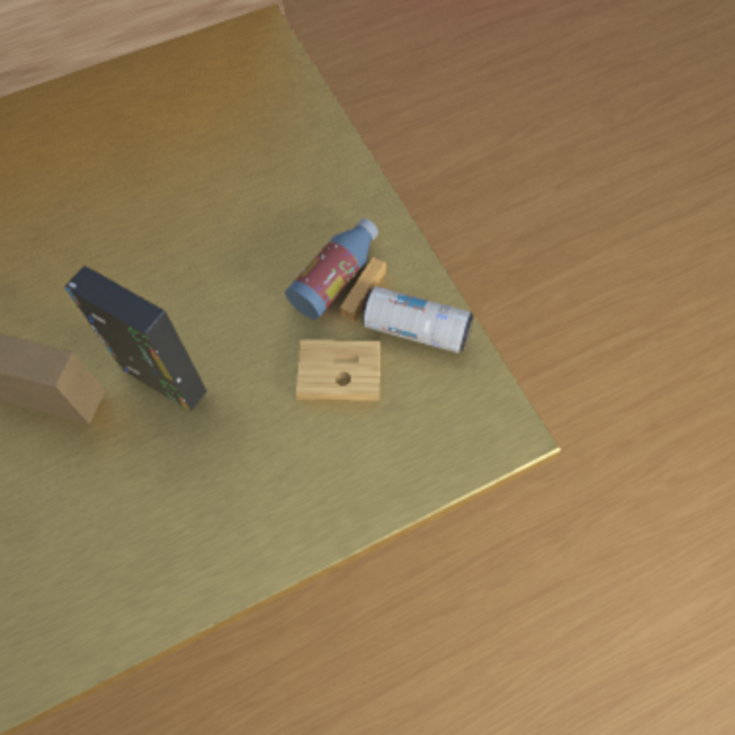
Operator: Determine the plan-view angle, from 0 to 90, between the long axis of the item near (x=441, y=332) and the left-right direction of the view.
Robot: approx. 19 deg
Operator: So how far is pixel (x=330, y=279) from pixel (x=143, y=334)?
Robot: approx. 10.7 in
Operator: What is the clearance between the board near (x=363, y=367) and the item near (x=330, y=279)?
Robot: approx. 1.3 in
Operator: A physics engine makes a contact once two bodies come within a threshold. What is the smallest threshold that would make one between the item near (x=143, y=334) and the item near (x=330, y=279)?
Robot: approx. 6.1 in
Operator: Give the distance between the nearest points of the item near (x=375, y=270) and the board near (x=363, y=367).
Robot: approx. 1.4 in
